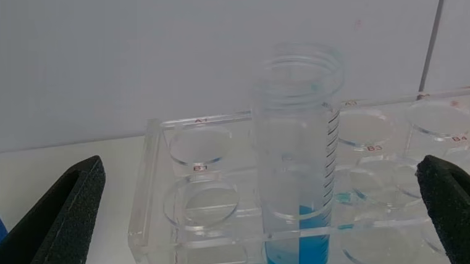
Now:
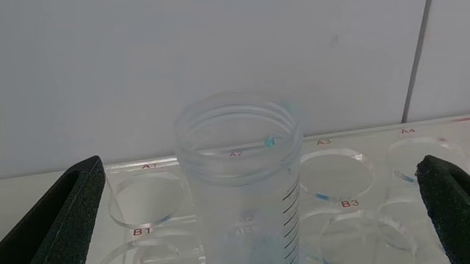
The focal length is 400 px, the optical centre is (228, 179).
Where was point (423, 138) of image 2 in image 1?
[437, 101]
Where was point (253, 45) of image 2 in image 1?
[293, 15]
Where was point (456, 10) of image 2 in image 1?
out of view
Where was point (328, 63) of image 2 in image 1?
[355, 33]
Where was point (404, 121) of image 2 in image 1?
[419, 87]
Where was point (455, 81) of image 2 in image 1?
[465, 51]
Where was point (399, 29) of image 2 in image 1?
[418, 3]
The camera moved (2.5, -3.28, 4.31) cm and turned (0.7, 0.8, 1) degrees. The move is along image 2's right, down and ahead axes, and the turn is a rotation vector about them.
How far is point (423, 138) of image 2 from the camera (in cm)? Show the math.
Same point in image 1: (437, 101)
Lens distortion: small
Corrected for the turn = (437, 101) rotated by (-0.7, -0.8, -1) degrees = (428, 103)
Disparity in y = 103 − 138 = -35 px
Pixels from centre = 103 − 179 = -76 px
Depth = (focal length × move down − pixels from centre × move ahead) ÷ disparity = (400 × (-3.28) − (-76) × 4.31) ÷ (-35) = (-1312 − (-327.56)) ÷ (-35) = -984.44 ÷ (-35) = 28.1 cm
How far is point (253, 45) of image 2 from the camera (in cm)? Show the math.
Same point in image 1: (293, 15)
Lens distortion: small
Corrected for the turn = (293, 15) rotated by (-0.7, -0.8, -1) degrees = (284, 20)
Disparity in x = 284 − 253 = 31 px
Pixels from centre = 284 − 228 = 56 px
Depth = (focal length × move right − pixels from centre × move ahead) ÷ disparity = (400 × 2.5 − 56 × 4.31) ÷ 31 = (1000 − 241.36) ÷ 31 = 758.64 ÷ 31 = 24.5 cm
